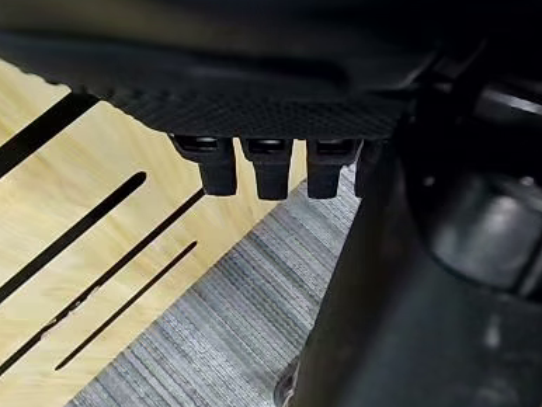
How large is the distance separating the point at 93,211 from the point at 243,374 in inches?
17.70

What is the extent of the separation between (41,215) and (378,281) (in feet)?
0.88

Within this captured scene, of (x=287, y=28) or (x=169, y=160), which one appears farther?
(x=169, y=160)

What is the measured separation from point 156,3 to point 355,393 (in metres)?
0.06

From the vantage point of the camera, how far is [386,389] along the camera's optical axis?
0.06m

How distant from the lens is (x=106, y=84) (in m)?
0.07

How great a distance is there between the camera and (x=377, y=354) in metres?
0.06

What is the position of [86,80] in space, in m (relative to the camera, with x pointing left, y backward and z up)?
(0.026, -0.066, 0.017)

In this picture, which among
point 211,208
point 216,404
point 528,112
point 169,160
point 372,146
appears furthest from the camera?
point 216,404

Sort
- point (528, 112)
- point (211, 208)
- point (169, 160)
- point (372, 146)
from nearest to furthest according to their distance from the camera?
point (528, 112), point (372, 146), point (169, 160), point (211, 208)

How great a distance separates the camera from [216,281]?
0.71 m

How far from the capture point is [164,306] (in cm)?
63.2

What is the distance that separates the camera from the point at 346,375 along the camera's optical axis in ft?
0.20

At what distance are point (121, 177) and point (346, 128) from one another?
25.9 centimetres

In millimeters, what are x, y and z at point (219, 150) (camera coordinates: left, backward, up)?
(15, -135, 16)

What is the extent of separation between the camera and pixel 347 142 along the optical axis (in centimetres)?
12.6

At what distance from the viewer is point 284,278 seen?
707mm

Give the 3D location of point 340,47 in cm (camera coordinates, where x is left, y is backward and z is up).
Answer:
(-0.8, -5.2, 1.8)

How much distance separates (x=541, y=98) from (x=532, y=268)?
0.02m

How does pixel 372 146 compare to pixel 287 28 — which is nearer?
pixel 287 28

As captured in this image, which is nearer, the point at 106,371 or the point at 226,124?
the point at 226,124

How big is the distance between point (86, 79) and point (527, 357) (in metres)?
0.07

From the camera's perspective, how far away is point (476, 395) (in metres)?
0.06
